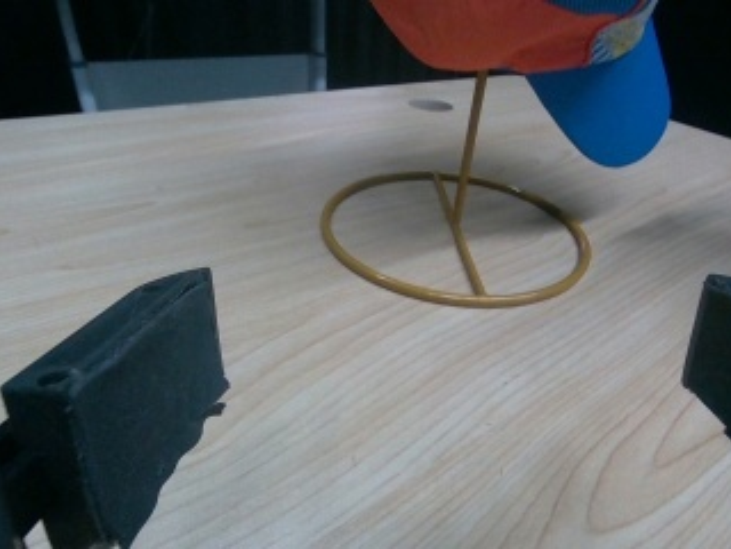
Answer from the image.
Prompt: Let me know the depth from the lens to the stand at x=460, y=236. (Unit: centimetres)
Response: ~28.5 cm

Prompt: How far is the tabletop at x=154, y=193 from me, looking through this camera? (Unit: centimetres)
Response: ~32.2 cm

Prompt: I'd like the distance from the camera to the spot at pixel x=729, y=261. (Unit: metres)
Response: ~0.284 m

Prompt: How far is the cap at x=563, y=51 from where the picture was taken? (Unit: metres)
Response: ~0.220 m

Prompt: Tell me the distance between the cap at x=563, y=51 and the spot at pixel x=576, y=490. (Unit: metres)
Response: ~0.185 m

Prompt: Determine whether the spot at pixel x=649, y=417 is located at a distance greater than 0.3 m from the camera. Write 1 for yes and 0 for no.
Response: 0

